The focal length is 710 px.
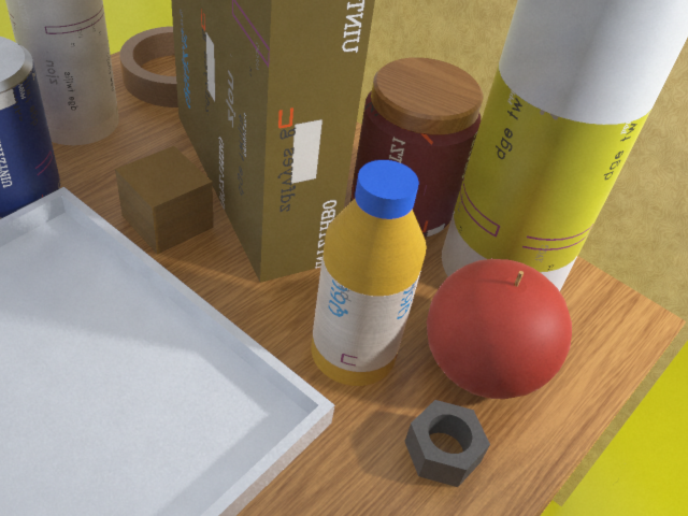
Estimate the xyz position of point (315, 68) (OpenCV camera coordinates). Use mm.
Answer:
(-15, -101, 374)

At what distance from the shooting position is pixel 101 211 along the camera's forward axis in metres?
0.511

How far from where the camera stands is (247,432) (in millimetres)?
397

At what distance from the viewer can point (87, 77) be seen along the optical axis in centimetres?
52.5

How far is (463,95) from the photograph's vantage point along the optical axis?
468 mm

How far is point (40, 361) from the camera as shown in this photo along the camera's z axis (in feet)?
1.355

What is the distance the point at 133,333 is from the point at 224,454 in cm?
10.1

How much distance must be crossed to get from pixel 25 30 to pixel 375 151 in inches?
10.31

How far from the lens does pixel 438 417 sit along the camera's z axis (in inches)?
15.78

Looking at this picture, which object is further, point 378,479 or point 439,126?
point 439,126

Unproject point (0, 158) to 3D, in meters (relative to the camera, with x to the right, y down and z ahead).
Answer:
(-0.223, -0.064, 0.449)

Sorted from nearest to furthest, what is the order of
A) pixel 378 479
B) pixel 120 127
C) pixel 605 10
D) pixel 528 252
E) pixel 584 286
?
pixel 605 10 → pixel 378 479 → pixel 528 252 → pixel 584 286 → pixel 120 127

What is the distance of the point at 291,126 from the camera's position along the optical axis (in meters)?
0.395

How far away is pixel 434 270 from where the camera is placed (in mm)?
507

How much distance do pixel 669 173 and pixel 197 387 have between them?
582 millimetres

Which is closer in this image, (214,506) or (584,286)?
(214,506)

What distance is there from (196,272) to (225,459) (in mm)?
143
